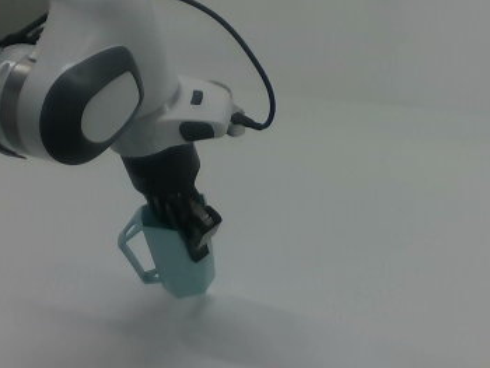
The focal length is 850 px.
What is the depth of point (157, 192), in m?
0.849
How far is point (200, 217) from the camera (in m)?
0.862
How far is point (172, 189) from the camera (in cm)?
84.9
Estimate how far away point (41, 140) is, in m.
0.685
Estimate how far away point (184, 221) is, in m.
0.903
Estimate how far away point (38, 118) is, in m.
0.678
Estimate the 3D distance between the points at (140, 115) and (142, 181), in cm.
8.8
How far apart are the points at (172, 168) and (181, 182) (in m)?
0.021
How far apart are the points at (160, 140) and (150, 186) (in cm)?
6.6
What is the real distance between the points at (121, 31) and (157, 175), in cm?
16.7
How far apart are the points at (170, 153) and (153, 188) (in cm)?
4.3
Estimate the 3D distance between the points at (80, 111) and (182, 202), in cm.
20.6
